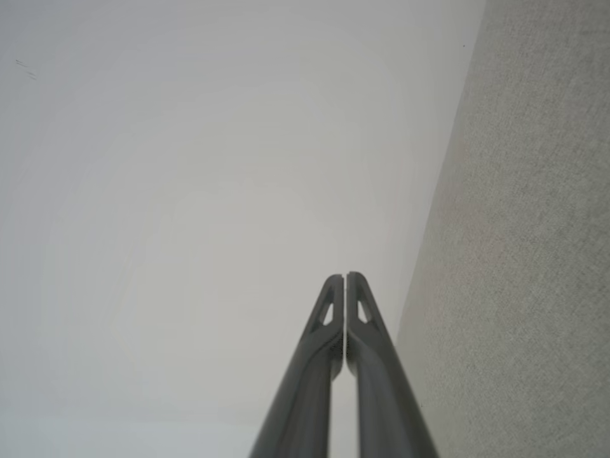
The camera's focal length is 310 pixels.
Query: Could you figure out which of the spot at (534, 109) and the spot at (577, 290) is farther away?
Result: the spot at (534, 109)
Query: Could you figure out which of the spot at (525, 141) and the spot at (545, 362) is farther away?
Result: the spot at (525, 141)
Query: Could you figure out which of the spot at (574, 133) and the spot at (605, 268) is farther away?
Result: the spot at (574, 133)
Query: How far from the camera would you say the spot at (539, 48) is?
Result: approx. 7.4 inches
